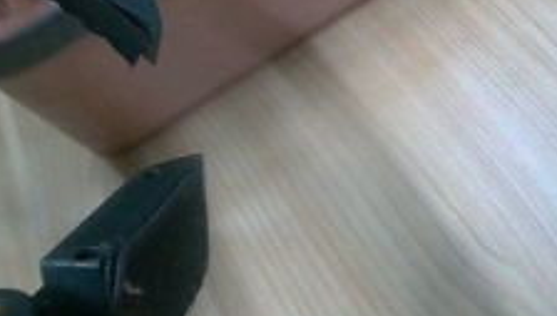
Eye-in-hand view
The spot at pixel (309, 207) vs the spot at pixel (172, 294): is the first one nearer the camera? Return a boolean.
False
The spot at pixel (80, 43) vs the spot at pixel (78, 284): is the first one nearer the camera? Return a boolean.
False
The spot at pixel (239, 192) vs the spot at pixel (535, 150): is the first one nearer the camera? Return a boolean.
False
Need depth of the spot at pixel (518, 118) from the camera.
The spot at pixel (518, 118) sits about 22.3 centimetres away.
